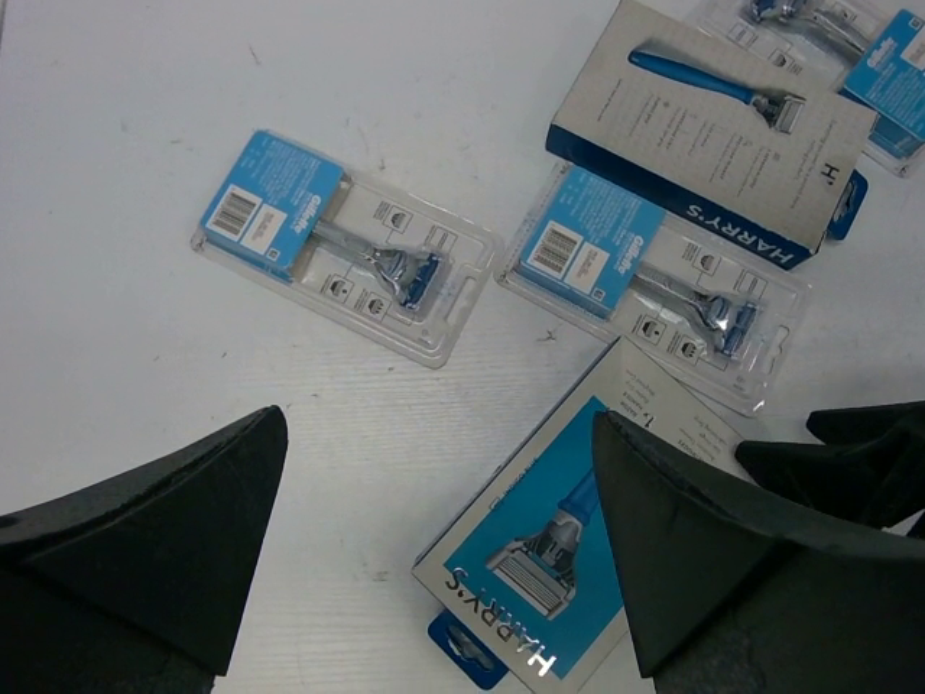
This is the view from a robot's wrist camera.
If the handle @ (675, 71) slid straight toward the gripper, which way would it move across this image, left or right?
A: right
B: left
Answer: B
Sorting the image centre and the handle by x descending, which comes first, the centre or the object?
A: the centre
B: the object
Answer: B
